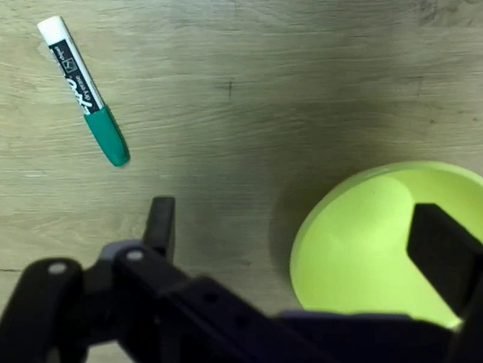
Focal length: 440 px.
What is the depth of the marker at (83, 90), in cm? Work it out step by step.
Physical span ~ 13.0 cm
Endpoints: (47, 19), (122, 165)
Span in pixels = sqrt((122 - 47)**2 + (165 - 19)**2) = 164 px
Distance = focal length * physical span / span in pixels = 440 * 13.0 / 164 = 34.9 cm
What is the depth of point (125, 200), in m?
0.411
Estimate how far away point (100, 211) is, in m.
0.416
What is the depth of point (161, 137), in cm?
38.4
